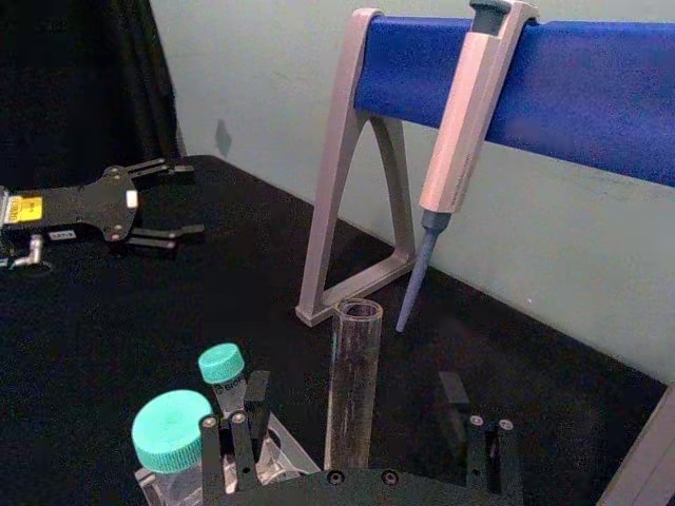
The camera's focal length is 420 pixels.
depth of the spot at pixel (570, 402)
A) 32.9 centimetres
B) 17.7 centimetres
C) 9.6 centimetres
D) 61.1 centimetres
A)
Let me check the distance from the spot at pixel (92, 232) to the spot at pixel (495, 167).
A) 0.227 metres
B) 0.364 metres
B)
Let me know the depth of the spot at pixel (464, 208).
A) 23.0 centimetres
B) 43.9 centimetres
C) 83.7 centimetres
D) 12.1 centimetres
B)
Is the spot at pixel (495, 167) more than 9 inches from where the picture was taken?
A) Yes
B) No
A)
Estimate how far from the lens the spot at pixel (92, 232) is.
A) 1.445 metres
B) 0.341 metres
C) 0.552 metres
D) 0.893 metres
B)
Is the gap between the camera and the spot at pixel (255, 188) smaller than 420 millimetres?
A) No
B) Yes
A)
